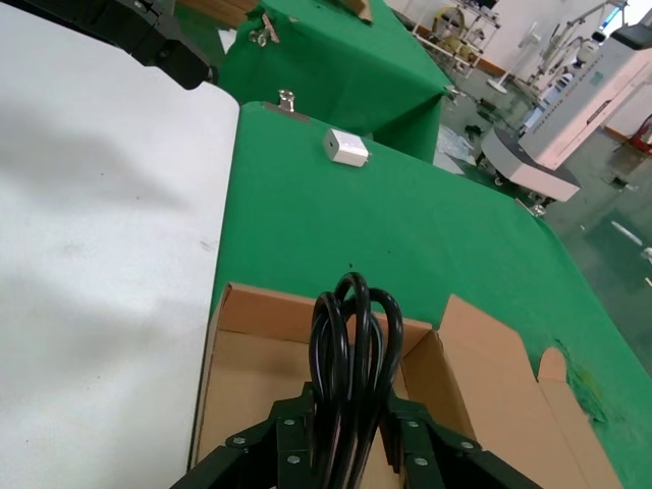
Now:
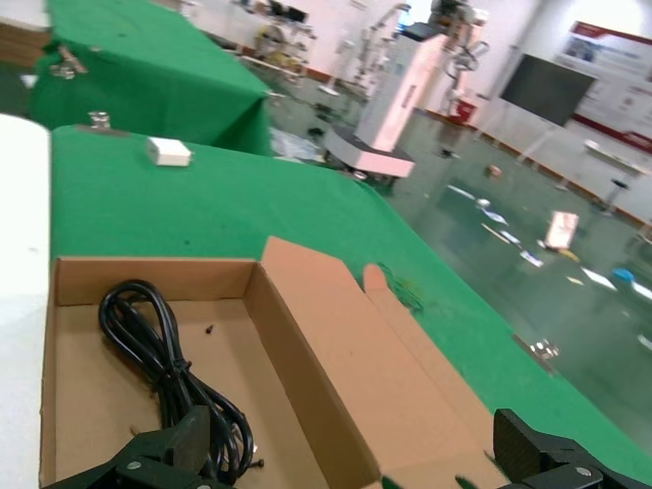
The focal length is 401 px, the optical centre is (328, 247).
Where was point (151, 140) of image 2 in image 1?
[332, 131]
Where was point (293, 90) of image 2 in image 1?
[459, 80]
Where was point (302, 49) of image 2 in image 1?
[480, 37]
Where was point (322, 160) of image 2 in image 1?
[473, 163]
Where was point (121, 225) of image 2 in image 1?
[289, 231]
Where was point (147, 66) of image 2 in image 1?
[335, 43]
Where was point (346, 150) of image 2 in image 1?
[505, 158]
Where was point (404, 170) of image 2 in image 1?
[565, 194]
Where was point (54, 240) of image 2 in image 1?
[224, 238]
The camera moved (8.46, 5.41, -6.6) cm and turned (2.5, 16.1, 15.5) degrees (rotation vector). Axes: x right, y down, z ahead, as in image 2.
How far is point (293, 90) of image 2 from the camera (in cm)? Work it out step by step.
Match in image 1: (459, 80)
Lens distortion: small
Corrected for the turn = (459, 80) rotated by (-2.5, -16.1, -15.5) degrees = (298, 93)
Parallax in x = 298 - 293 = 5 px, too small to triangulate
Depth by eye ≈ 526.9 cm
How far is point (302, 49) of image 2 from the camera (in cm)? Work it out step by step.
Match in image 1: (480, 37)
Lens distortion: small
Corrected for the turn = (480, 37) rotated by (-2.5, -16.1, -15.5) degrees = (306, 51)
Parallax in x = 306 - 302 = 4 px, too small to triangulate
Depth by eye ≈ 548.5 cm
